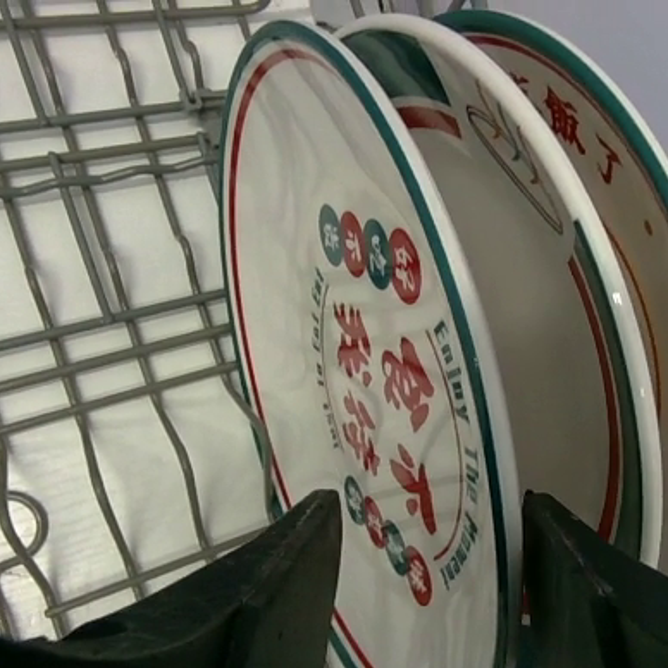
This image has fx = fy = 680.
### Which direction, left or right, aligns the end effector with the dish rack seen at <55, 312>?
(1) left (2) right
1

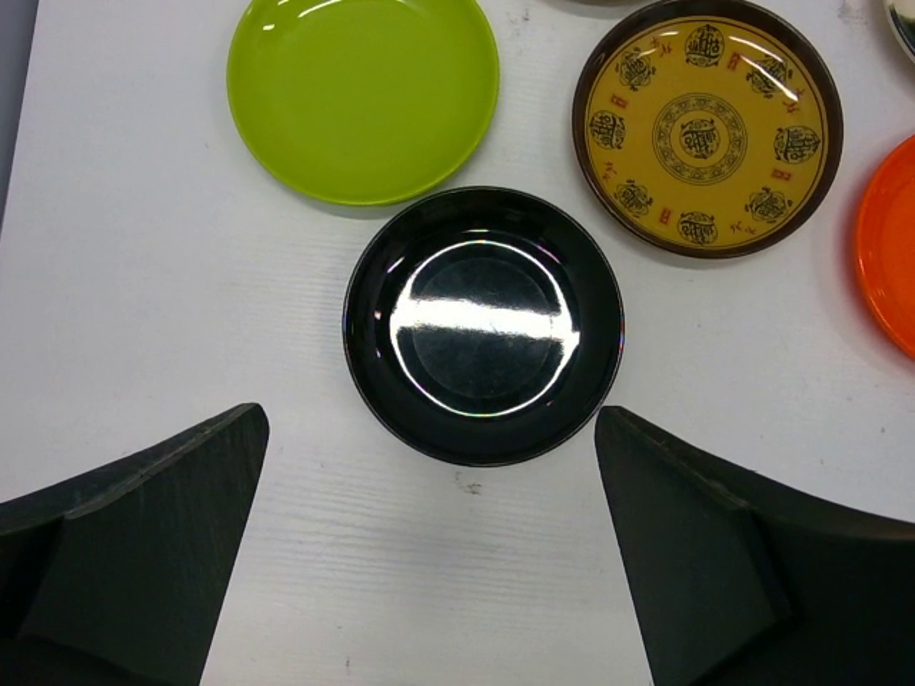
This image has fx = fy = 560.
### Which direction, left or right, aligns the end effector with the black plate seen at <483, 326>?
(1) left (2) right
2

